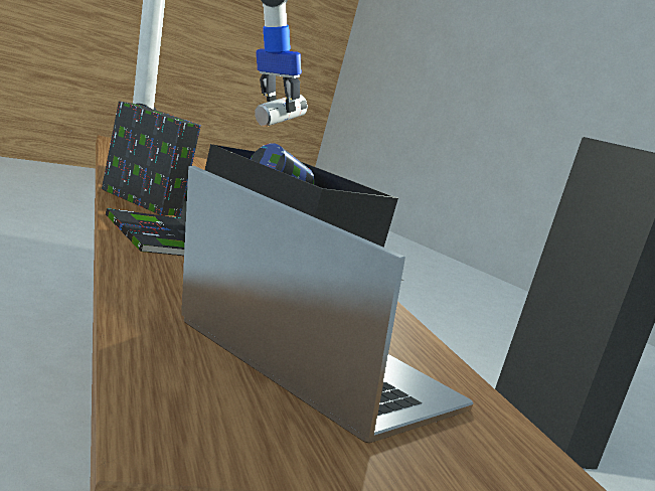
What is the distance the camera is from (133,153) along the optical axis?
4.750 feet

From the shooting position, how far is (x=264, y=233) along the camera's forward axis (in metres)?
0.749

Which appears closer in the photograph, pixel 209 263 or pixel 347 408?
pixel 347 408

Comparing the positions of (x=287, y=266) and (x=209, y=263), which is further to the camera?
(x=209, y=263)

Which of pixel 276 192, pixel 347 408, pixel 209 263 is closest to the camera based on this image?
pixel 347 408

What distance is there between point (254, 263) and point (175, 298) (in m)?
0.240

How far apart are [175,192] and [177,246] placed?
0.898 feet

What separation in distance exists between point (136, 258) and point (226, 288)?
339mm

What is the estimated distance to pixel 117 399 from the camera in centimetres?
65.3

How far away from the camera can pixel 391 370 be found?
88.3 centimetres

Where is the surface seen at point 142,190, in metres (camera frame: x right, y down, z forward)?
(-0.374, -0.111, 1.439)

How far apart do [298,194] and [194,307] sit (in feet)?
1.174

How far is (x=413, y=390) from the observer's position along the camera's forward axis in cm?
83.7

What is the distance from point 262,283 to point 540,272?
1933 millimetres

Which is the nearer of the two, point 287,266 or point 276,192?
point 287,266

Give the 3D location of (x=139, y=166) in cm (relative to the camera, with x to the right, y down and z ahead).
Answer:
(-38.0, -16.0, 144.0)

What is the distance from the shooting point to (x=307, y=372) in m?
0.741

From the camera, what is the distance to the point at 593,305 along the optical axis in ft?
7.374

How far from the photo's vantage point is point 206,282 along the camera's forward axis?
0.836 m

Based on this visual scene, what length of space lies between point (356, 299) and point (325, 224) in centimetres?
7.8

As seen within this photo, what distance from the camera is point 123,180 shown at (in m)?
1.466

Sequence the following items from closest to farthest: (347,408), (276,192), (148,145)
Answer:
(347,408)
(276,192)
(148,145)

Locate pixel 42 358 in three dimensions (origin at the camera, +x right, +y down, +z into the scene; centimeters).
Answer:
(-81.3, 32.3, 202.1)
